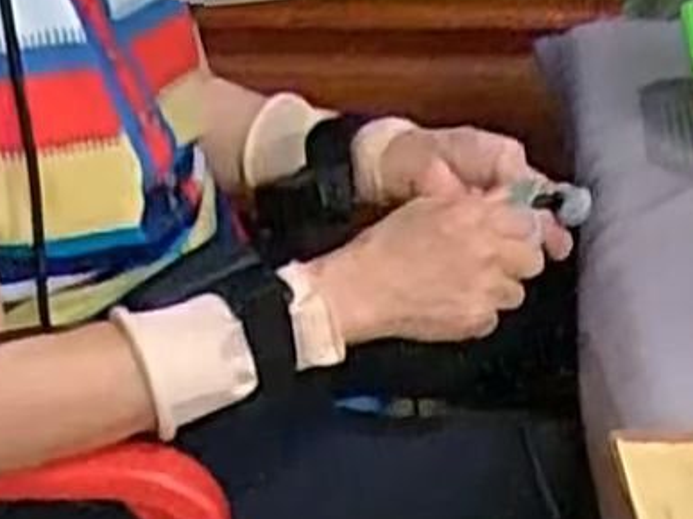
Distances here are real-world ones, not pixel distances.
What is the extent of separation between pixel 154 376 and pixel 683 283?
1.081 ft

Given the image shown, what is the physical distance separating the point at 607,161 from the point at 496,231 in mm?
262

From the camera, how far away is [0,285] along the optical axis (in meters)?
0.763

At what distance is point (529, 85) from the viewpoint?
6.374 ft

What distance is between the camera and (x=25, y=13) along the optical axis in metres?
0.768

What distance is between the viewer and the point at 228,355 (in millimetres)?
719

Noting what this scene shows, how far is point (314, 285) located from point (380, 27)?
1.136 meters

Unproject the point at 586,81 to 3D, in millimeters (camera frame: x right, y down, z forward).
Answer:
(203, -150, 1163)

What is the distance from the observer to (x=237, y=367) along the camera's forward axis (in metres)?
0.718

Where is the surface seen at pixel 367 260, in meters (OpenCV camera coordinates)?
(0.013, 0.001, 0.760)

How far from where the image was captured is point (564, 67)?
122.3 cm

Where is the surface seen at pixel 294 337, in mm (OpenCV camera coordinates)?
(-27, 42, 741)

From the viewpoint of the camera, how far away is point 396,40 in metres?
1.871

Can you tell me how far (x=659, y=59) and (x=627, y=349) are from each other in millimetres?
465

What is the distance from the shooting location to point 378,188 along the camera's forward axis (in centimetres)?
90.8

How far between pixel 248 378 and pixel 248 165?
0.888 feet

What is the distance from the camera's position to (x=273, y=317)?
2.443 ft
